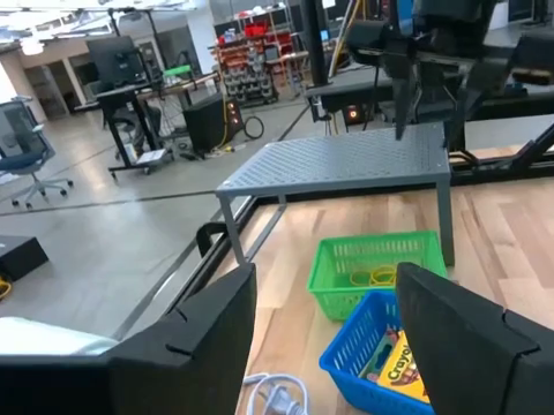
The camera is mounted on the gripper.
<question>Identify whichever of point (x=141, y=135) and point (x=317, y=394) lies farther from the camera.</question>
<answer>point (x=141, y=135)</answer>
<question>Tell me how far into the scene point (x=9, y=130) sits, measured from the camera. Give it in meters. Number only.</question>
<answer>4.02</answer>
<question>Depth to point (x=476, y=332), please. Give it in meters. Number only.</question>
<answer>0.07</answer>
